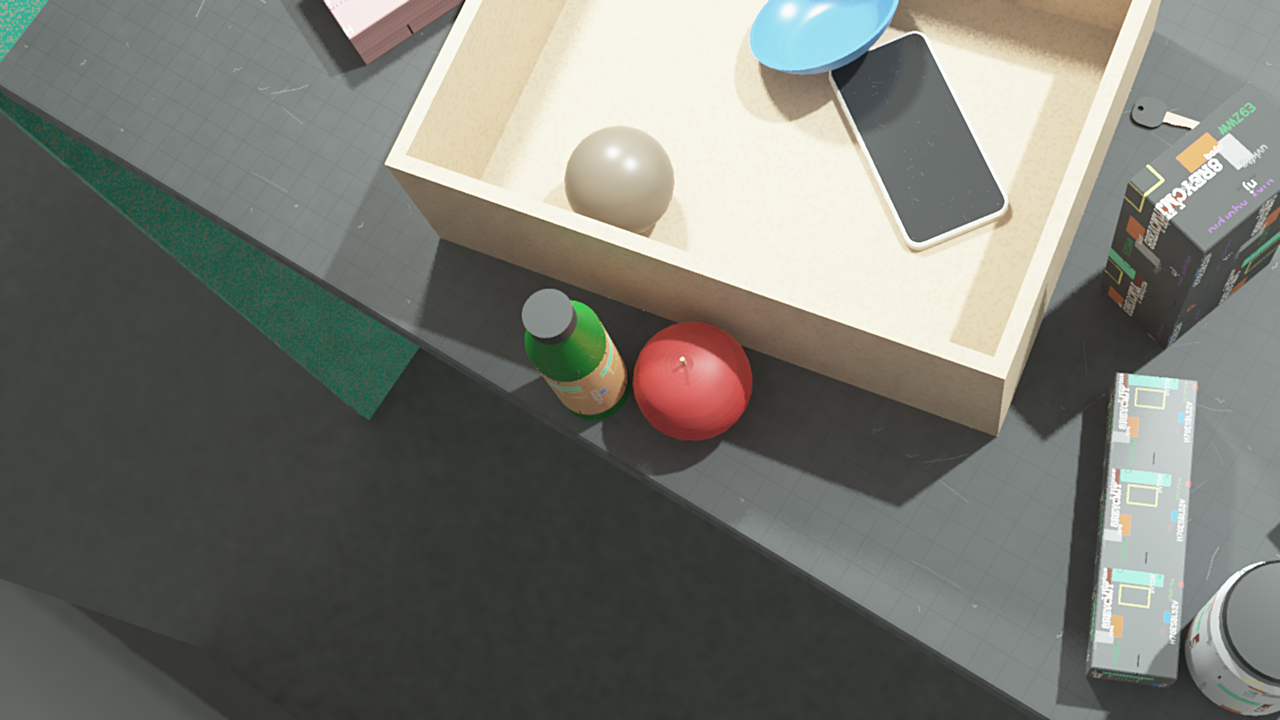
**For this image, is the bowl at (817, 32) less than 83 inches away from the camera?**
Yes

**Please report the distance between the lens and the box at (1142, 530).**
About 37.1 inches from the camera.

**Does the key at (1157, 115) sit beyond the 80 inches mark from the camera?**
No

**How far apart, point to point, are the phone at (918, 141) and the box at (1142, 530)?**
roughly 11.6 inches

